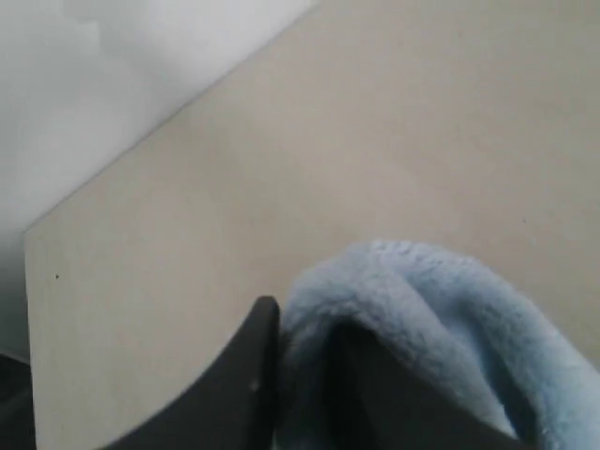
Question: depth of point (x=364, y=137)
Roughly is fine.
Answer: 43 centimetres, roughly.

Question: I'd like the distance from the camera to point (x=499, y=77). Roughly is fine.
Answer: Somewhere near 41 centimetres.

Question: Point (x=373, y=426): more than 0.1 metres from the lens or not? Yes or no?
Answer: No.

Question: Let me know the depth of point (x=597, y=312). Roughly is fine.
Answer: About 26 centimetres from the camera.

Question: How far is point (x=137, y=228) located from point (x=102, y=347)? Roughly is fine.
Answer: Looks like 13 centimetres.

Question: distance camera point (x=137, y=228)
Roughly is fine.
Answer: About 49 centimetres from the camera.

